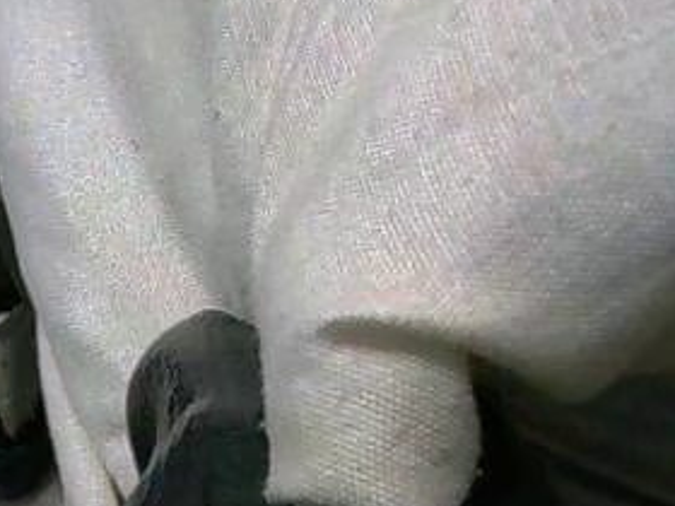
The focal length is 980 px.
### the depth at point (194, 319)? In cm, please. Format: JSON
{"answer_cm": 10.0}

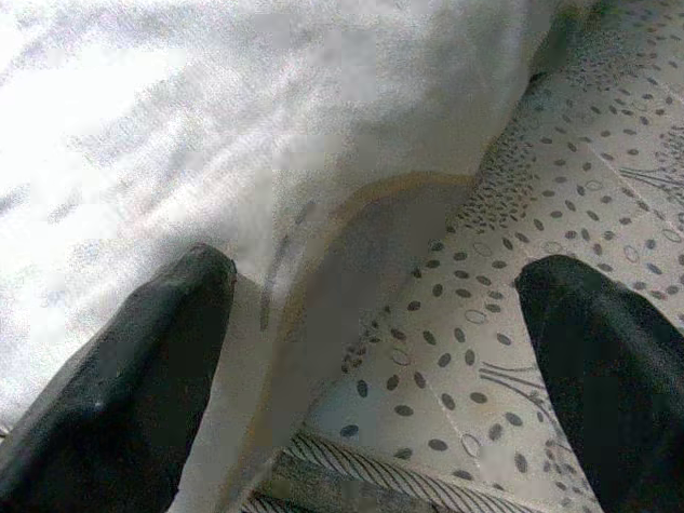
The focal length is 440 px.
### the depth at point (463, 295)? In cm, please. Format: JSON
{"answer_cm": 26.1}

